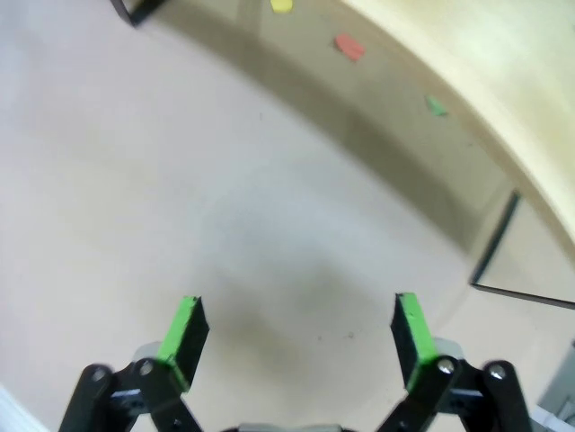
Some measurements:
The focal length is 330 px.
Question: what is distance of the shelves @ column 476, row 63 to the camera
I need it in cm. Format: JSON
Answer: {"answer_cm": 10.0}

Question: Is point column 267, row 211 nearer than 20 centimeters to the camera or not? Format: JSON
Answer: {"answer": false}

Question: distance camera point column 402, row 90
I need it in cm. Format: JSON
Answer: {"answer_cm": 26.3}

Question: Please report the distance between the lens and point column 139, row 265. I need it in cm. Format: JSON
Answer: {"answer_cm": 24.3}

